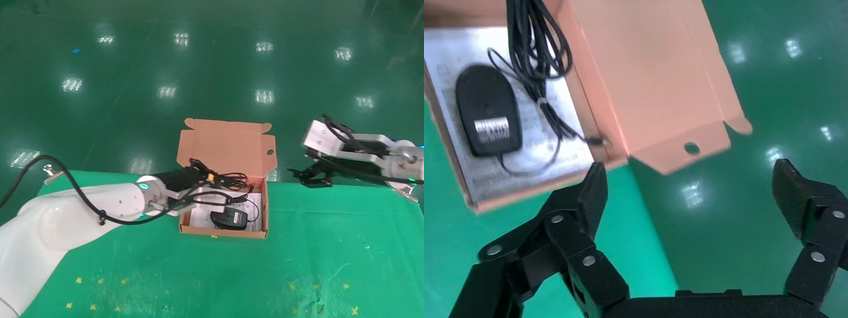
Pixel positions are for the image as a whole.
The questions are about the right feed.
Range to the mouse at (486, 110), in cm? 32.6 centimetres or so.
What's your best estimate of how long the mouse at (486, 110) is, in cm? I'd guess 11.0 centimetres.
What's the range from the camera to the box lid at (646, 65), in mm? I'd say 423 millimetres.
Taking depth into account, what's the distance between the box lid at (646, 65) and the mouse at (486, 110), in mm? Around 210 millimetres, point to point.
